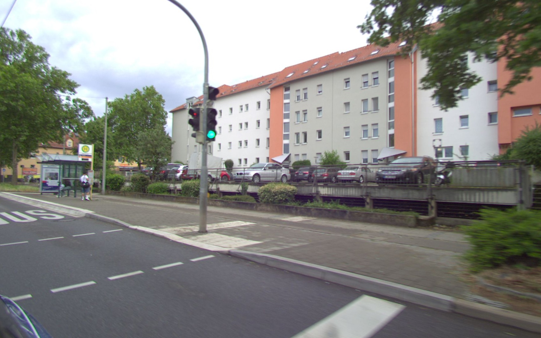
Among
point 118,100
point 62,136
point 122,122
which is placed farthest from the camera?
point 118,100

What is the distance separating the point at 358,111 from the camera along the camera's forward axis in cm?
3329

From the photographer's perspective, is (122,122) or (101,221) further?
(122,122)

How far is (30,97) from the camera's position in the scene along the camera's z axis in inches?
1065

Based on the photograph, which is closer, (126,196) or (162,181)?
(126,196)

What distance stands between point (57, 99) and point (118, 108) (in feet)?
72.5

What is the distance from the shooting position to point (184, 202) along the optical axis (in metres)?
19.4

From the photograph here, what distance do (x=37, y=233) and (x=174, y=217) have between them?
4.14m

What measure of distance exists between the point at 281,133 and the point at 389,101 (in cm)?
1384

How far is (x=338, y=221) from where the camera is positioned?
38.9 feet

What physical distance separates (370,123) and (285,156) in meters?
11.5

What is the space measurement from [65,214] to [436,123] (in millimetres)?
29966

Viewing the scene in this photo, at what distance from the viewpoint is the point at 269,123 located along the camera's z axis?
4382 cm

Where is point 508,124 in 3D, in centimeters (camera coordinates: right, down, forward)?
(1911, -346, 2458)

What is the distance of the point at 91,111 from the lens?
30.9 meters

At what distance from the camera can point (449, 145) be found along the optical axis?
2816 cm

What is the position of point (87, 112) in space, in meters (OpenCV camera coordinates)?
(-17.62, -5.33, 30.27)

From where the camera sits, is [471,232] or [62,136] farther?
[62,136]

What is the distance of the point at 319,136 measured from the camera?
36.7 metres

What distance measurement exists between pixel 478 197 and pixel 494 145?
19845 millimetres

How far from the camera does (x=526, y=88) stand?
2392 centimetres

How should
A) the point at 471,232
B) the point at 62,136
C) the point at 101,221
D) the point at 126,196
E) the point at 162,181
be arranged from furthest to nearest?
the point at 62,136 → the point at 162,181 → the point at 126,196 → the point at 101,221 → the point at 471,232

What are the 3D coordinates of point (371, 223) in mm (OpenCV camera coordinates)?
(3682, 1904, 11200)
